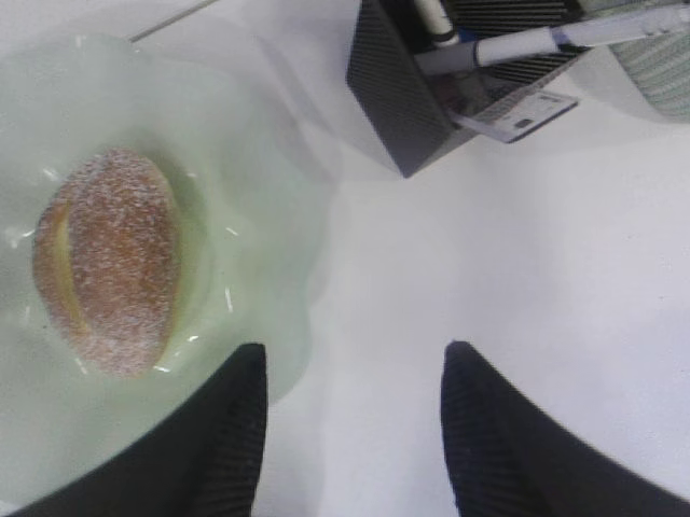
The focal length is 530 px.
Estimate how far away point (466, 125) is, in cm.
20.9
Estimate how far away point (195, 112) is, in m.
0.287
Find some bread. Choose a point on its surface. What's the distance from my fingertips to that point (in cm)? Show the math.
Where the fingertips would meet: pixel (355, 380), depth ≈ 12.0 cm
Bread: pixel (106, 253), depth ≈ 23.9 cm
Forward = object depth - fingertip depth = 23.9 - 12.0 = 11.9 cm
Right of the fingertips ≈ -10.9 cm
Down from the fingertips ≈ -2.6 cm
Straight-line distance = √(forward² + right² + down²) = √(11.9² + (-10.9)² + (-2.6)²) = 16.3 cm
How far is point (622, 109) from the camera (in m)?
0.328
